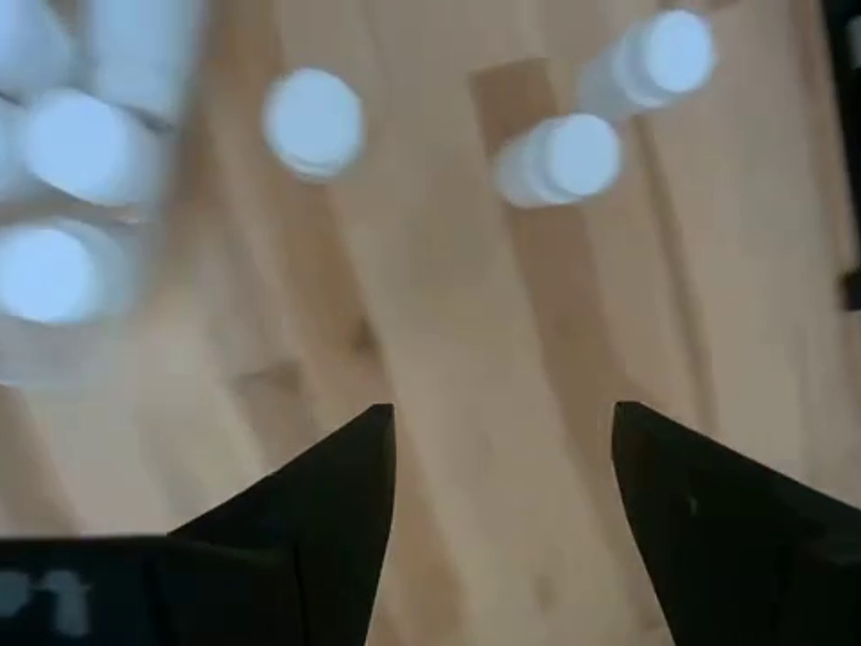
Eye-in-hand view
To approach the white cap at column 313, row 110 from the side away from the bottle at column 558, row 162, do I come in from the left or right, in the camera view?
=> left
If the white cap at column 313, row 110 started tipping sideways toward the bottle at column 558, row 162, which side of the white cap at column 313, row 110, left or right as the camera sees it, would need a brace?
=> right
